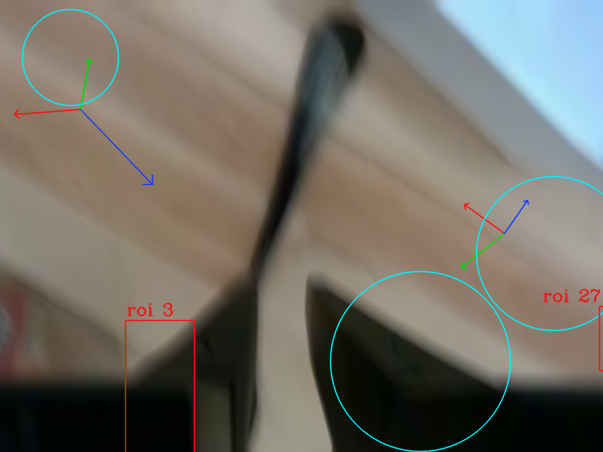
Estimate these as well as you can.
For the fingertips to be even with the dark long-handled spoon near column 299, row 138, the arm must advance 6.0 cm.
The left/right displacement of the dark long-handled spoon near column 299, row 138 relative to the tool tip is 0.9 cm to the right.
